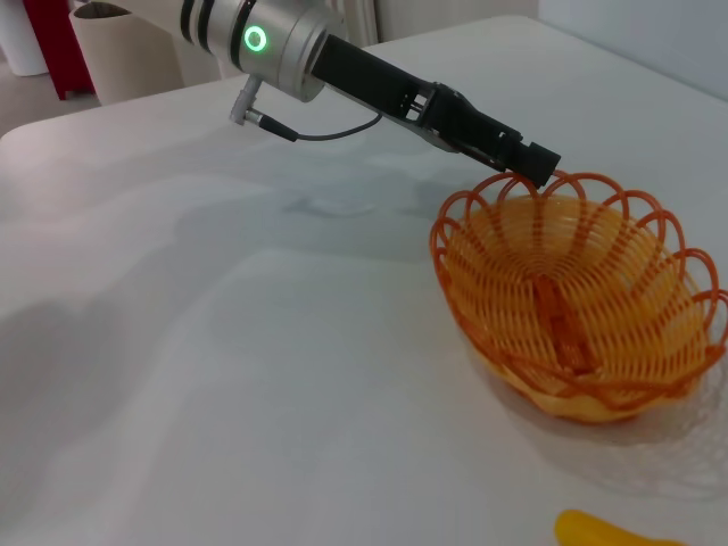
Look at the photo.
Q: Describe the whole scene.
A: A robot arm with a black gripper and a glowing green ring reaches over a white surface toward a yellow woven basket with an orange looped rim. A reddish-orange, bar-shaped object lies in the basket, and part of a bright yellow object shows at the bottom edge. Some containers stand in the background at the upper left.
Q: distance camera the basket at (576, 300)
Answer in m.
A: About 0.365 m
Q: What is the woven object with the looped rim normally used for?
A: Holding or carrying things
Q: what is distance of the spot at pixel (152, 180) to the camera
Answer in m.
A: About 0.571 m
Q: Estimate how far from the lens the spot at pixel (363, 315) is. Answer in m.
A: About 0.389 m
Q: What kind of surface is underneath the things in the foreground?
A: They are on a smooth white tabletop.
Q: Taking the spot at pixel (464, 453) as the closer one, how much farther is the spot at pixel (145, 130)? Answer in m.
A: About 0.366 m
